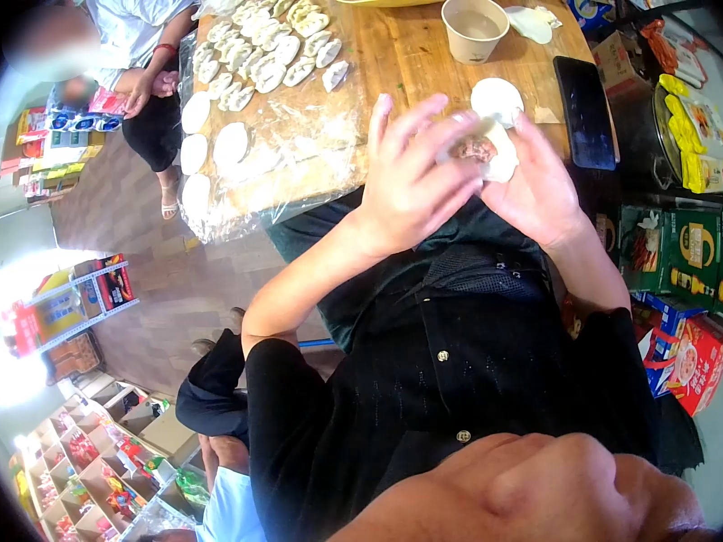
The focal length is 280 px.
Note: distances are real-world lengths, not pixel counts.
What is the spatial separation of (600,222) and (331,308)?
89.9 centimetres

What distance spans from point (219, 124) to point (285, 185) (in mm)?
185

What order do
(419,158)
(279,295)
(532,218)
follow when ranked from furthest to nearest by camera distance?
(279,295)
(532,218)
(419,158)

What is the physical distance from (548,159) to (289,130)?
33.0 cm

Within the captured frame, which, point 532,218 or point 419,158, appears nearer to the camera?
point 419,158

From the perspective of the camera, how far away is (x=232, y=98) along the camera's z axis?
348mm

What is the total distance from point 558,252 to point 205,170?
52.4 centimetres

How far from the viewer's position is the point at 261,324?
0.339 meters

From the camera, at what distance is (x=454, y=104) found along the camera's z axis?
0.953ft

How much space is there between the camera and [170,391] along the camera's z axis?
1872 millimetres

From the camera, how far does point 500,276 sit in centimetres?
33.1

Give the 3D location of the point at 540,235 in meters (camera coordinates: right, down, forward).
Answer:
(0.167, -0.035, 0.220)

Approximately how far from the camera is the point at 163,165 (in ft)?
2.366

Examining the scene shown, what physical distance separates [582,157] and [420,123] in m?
0.252

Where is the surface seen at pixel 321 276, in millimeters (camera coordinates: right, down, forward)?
(-44, 6, 300)

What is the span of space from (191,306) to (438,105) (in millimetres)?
1605

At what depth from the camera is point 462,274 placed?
34.8 centimetres

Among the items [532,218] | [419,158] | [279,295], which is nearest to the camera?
[419,158]

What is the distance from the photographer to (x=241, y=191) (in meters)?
0.396

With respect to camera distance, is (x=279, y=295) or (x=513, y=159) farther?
(x=279, y=295)

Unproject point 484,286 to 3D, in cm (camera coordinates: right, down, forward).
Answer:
(15.6, 1.9, 32.9)

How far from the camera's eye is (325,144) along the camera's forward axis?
0.343 m
